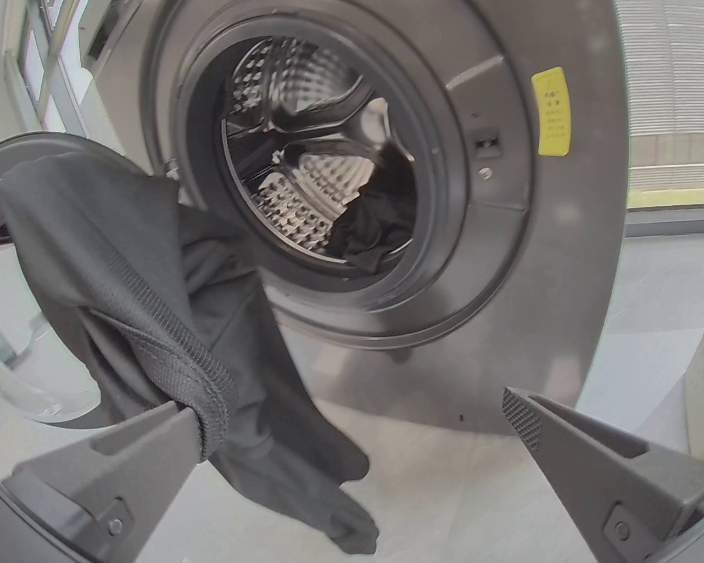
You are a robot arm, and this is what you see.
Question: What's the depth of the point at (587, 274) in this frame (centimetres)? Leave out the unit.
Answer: 19.0

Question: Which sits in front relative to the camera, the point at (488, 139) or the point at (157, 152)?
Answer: point at (488, 139)

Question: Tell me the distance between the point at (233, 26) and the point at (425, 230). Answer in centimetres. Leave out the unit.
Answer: 24.5

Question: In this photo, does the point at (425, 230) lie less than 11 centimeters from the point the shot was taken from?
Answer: No

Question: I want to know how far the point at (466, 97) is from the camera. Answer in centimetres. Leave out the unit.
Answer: 15.6

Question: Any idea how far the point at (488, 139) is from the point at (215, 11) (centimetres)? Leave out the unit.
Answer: 26.0

